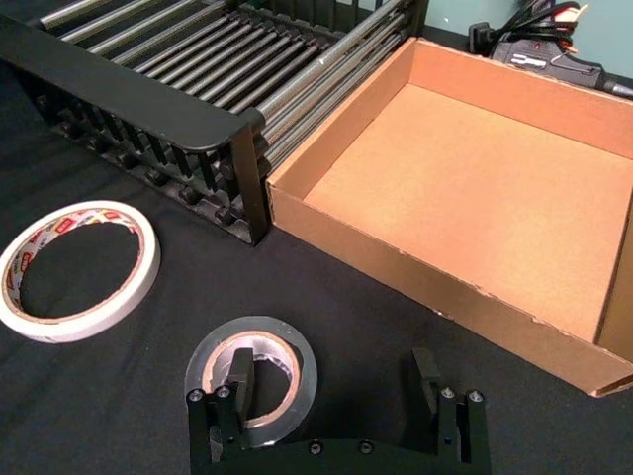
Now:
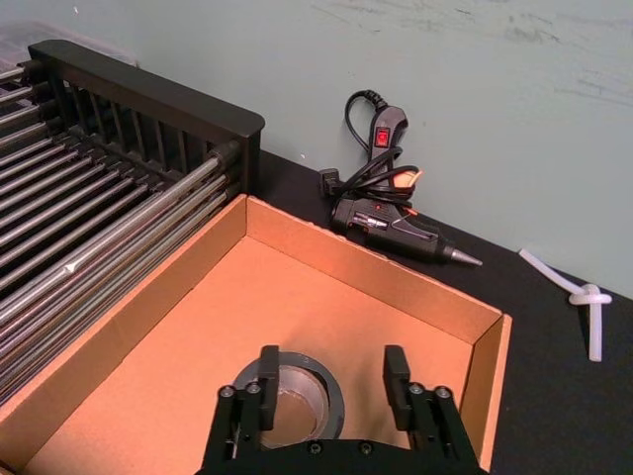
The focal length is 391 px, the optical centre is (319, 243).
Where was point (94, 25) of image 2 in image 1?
out of view
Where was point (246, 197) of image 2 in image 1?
[416, 40]
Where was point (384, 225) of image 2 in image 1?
[542, 64]
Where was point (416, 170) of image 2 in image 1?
[579, 7]
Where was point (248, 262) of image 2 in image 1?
[415, 102]
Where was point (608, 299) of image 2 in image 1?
out of view
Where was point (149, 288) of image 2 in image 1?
[356, 102]
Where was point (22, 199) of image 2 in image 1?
[221, 60]
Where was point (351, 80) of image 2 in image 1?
out of view
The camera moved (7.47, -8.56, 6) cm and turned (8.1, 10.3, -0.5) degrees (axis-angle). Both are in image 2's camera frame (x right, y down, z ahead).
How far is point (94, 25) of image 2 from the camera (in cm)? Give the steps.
In image 1: out of view, so can't triangulate
Depth by eye ≈ 41.9 cm
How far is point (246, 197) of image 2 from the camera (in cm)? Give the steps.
In image 1: (416, 40)
Lens distortion: small
With the camera's turn undone = (416, 40) rotated by (-8.1, -10.3, 0.5) degrees = (342, 111)
Parallax in x = 342 − 246 = 96 px
Pixels from centre = 342 − 319 = 23 px
Depth = (focal length × move right − pixels from centre × move ahead) ÷ parallax = (391 × 7.47 − 23 × 6) ÷ 96 = (2920.77 − 138) ÷ 96 = 2782.77 ÷ 96 = 29.0 cm
